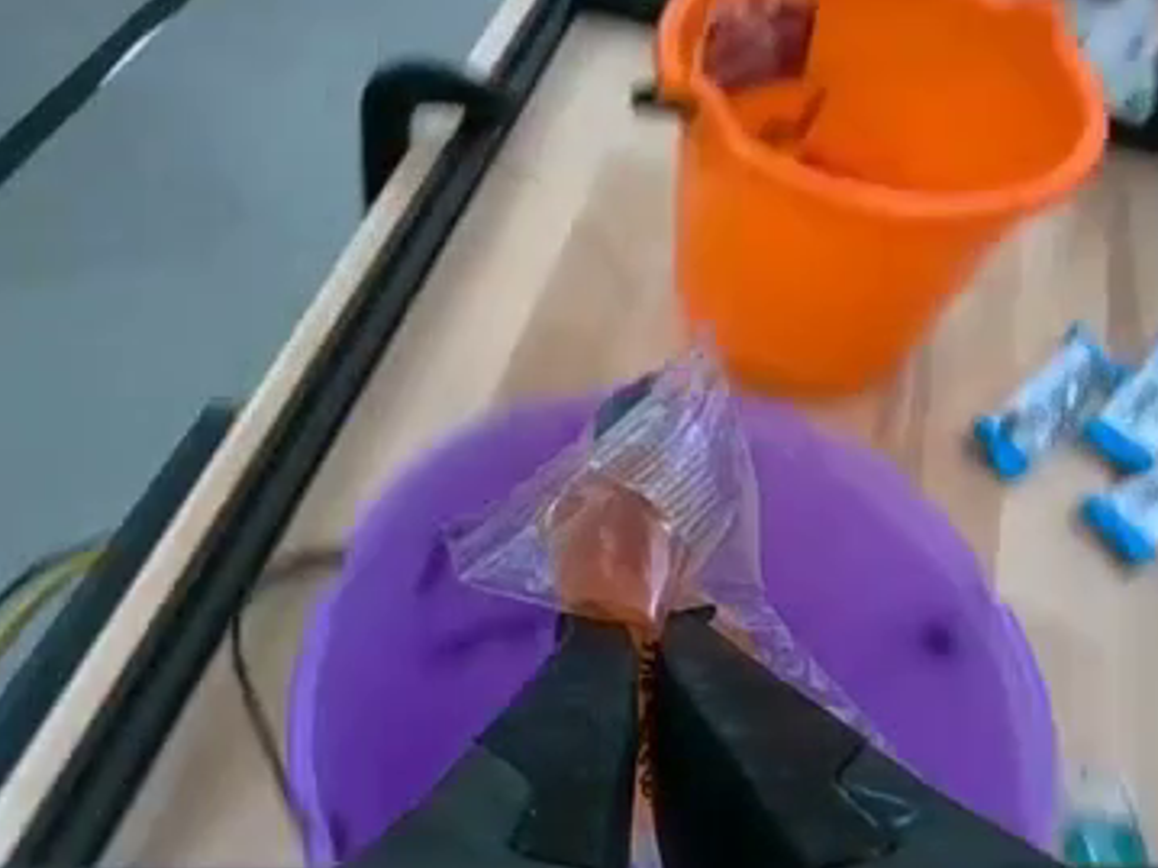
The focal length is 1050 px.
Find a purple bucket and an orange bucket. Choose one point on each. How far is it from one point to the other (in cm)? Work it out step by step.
Purple bucket: at (424, 653), depth ≈ 31.4 cm
Orange bucket: at (946, 166), depth ≈ 45.6 cm
Gap in the image plane ≈ 28.4 cm
Depth gap = 45.6 − 31.4 = 14.2 cm
Straight-line distance = √(gap in the image plane² + depth gap²) = √(28.4² + 14.2²) = 31.8 cm
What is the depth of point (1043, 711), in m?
0.239
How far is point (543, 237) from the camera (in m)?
0.511
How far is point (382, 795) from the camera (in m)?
0.290
